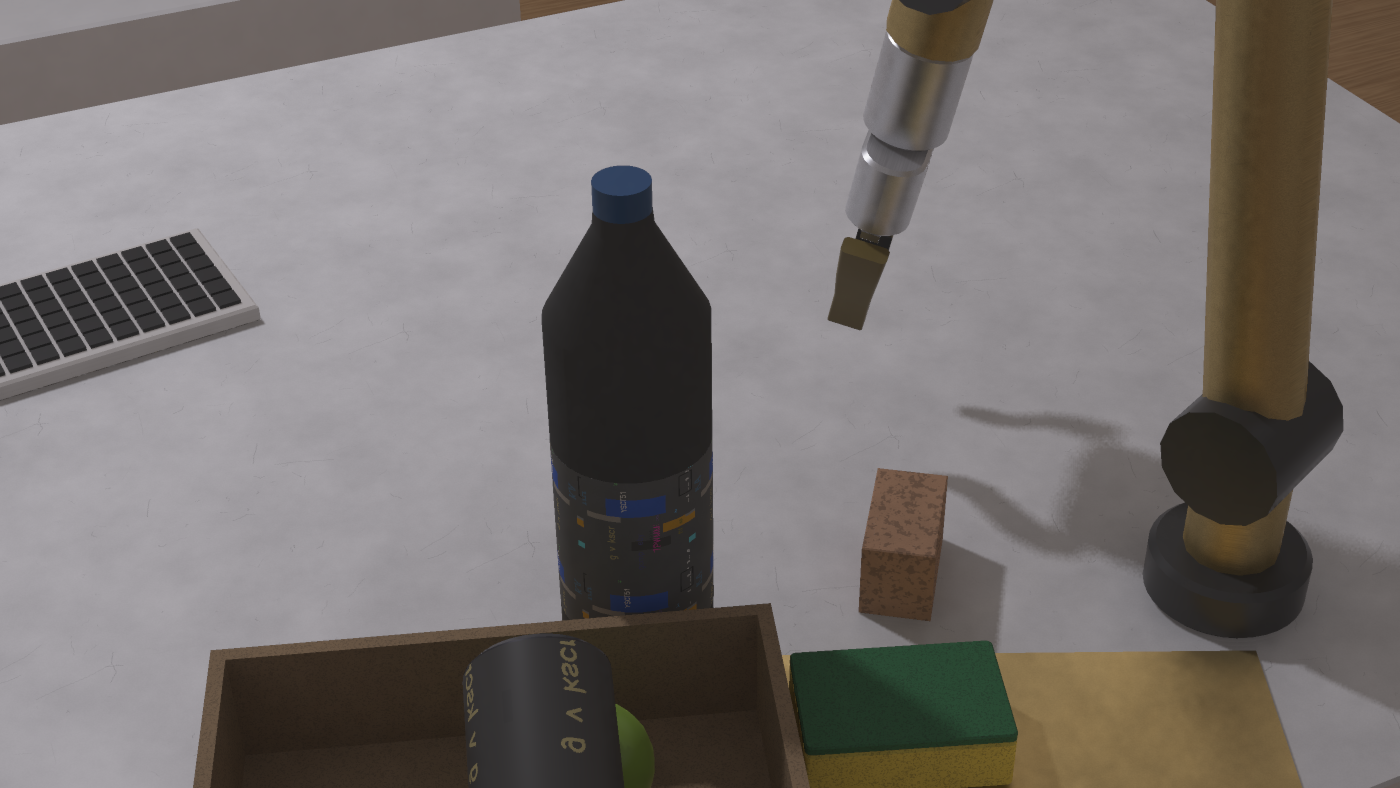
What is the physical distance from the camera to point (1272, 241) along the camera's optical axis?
3.348 ft

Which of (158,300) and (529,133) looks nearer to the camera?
(158,300)

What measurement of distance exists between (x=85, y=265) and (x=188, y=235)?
80mm

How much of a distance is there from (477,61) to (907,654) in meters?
0.88

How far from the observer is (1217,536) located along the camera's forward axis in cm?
113.1

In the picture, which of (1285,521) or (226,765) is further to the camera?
(1285,521)

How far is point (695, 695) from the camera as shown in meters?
1.09

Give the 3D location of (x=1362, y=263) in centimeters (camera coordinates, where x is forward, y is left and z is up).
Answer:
(147.8, -50.0, 9.9)

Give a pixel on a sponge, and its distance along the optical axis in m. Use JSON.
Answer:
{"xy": [904, 716], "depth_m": 1.042}

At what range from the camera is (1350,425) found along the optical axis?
1.31 metres

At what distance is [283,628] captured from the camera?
116.4 cm

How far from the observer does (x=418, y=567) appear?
1.21 metres

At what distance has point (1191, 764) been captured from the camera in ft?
3.50

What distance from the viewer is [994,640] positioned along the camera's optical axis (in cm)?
114.9

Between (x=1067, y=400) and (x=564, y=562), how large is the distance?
0.43 meters

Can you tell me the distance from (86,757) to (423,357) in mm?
409

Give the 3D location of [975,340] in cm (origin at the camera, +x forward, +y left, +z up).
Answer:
(140.0, -19.7, 3.8)

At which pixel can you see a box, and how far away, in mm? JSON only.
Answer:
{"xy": [902, 544], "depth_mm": 1142}

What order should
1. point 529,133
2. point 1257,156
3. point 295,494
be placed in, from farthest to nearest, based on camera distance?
point 529,133, point 295,494, point 1257,156
